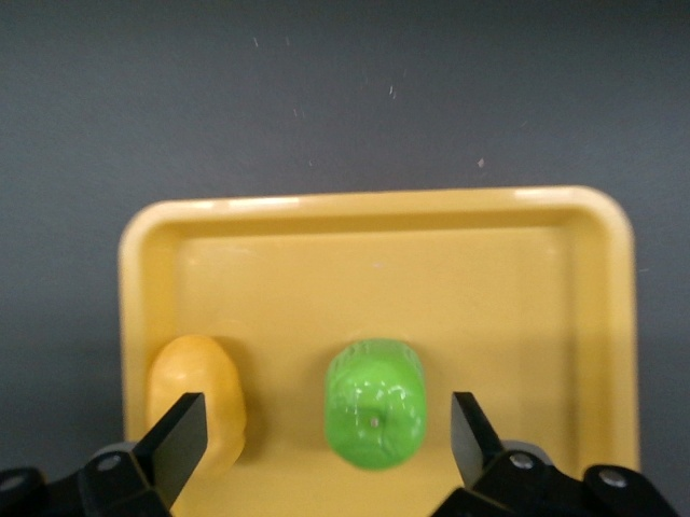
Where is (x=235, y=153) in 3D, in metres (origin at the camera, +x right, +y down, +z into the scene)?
(-0.078, -0.075, 0.291)

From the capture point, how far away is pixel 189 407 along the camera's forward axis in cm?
13.8

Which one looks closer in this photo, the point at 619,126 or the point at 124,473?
the point at 124,473

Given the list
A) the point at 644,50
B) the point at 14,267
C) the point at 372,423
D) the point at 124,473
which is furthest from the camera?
the point at 14,267

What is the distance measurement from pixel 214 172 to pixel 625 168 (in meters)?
0.283

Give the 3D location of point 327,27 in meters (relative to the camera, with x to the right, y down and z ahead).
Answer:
(-0.014, -0.162, 0.287)

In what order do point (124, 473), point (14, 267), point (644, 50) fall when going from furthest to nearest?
point (14, 267), point (644, 50), point (124, 473)

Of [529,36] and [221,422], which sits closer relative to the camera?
[221,422]

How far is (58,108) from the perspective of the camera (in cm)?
29.7

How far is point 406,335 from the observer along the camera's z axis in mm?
286

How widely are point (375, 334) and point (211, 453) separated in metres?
0.124

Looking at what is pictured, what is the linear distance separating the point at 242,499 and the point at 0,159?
0.299 m

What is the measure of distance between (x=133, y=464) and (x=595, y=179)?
304mm

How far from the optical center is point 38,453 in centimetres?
30.1

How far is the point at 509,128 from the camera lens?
0.283 m

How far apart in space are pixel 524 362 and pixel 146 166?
0.975ft

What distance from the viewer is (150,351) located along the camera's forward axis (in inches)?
10.37

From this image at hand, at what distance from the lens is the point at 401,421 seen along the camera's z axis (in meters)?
0.222

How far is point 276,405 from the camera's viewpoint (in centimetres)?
29.0

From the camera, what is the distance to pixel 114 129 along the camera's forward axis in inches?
11.61

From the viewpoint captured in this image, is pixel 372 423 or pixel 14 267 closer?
pixel 372 423

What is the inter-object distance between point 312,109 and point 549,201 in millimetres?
168

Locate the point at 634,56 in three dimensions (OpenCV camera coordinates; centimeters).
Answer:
(19.3, -13.8, 27.9)
